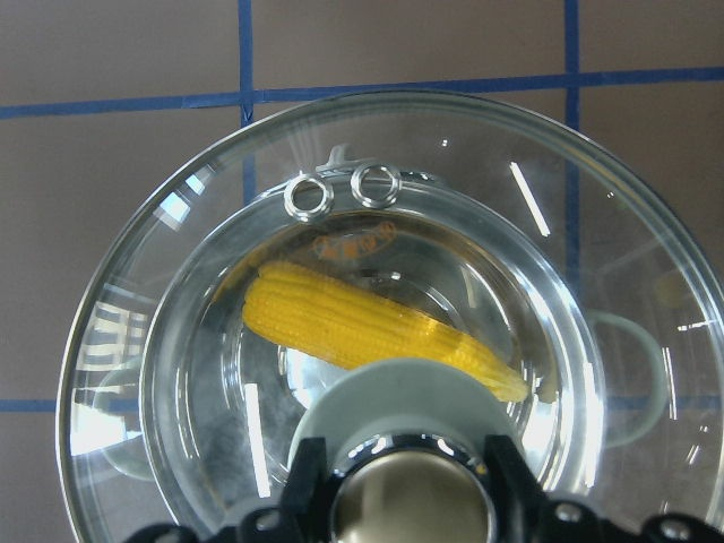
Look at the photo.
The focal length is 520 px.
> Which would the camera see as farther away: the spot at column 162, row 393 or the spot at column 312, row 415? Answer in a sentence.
The spot at column 162, row 393 is further away.
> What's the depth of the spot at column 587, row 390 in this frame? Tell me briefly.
About 25.4 cm from the camera.
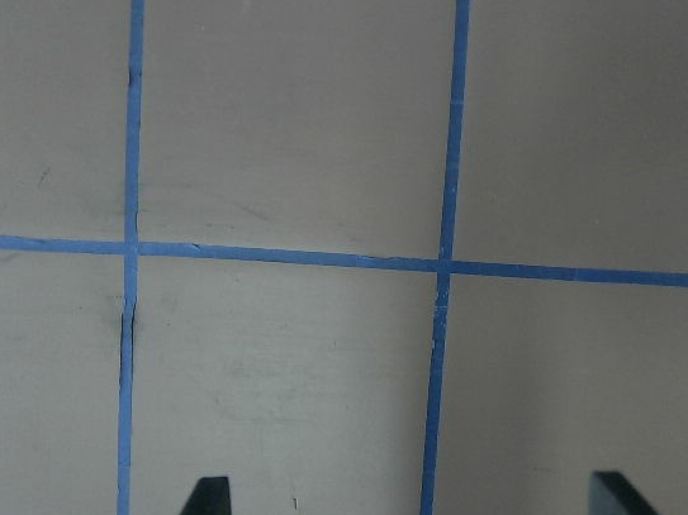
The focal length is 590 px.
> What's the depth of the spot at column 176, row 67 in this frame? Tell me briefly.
About 44.5 cm from the camera.
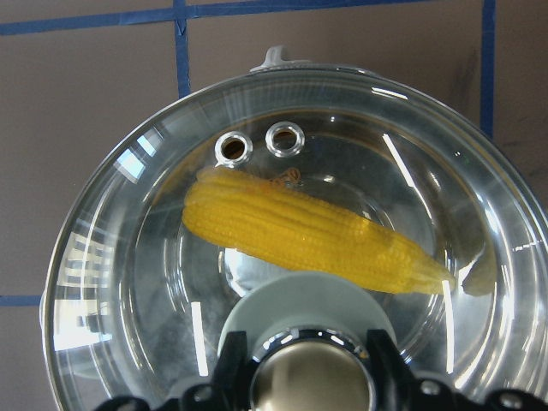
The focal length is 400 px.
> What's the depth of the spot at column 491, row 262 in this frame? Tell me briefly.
About 21.0 cm from the camera.
